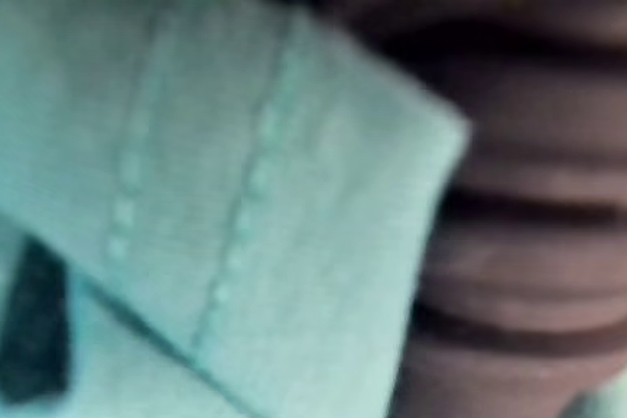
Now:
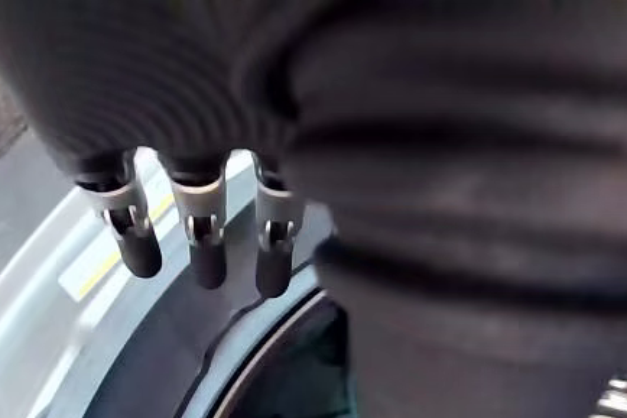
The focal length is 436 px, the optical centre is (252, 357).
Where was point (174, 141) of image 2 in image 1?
moved
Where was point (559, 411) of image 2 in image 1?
on the gripper
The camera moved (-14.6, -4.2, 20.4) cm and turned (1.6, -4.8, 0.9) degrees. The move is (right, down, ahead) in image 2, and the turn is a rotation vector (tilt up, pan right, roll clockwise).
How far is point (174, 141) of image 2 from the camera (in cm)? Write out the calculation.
Match in image 1: it moved, so can't triangulate
Depth ≈ 6.3 cm
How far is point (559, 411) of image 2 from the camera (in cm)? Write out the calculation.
Match in image 1: it moves with the camera, so can't triangulate
Depth ≈ 5.5 cm
